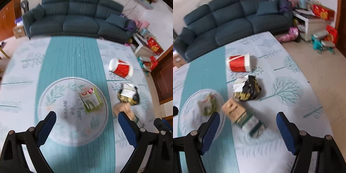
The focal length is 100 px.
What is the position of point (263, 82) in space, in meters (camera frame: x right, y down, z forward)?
(0.012, -0.011, 0.294)

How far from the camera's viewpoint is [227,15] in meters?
1.387

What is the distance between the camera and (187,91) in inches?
12.94

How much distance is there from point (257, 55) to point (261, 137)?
284 millimetres

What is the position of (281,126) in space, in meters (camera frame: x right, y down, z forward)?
(0.025, 0.043, 0.100)

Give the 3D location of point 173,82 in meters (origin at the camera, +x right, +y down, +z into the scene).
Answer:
(-0.470, -0.024, 0.390)

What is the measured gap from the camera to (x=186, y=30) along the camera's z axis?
1.179 meters

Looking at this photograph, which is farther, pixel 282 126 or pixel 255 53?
pixel 255 53

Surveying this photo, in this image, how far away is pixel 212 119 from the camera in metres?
0.091

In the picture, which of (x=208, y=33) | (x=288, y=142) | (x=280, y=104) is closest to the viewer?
(x=288, y=142)

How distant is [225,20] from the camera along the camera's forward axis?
1.456 meters

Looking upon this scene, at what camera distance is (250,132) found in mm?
174

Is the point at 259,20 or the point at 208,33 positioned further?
the point at 208,33

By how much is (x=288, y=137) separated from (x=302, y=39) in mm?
1751

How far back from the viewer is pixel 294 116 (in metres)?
0.225

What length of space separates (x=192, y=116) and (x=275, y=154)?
28.1 centimetres

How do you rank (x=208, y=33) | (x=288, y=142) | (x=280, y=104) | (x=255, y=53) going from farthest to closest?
(x=208, y=33) > (x=255, y=53) > (x=280, y=104) > (x=288, y=142)

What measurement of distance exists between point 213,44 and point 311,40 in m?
1.552

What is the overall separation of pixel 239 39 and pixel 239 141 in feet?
4.623

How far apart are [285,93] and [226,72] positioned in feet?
0.713

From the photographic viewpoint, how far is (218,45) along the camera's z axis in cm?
129.1

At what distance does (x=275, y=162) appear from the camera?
0.563ft

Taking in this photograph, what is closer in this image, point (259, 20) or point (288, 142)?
point (288, 142)
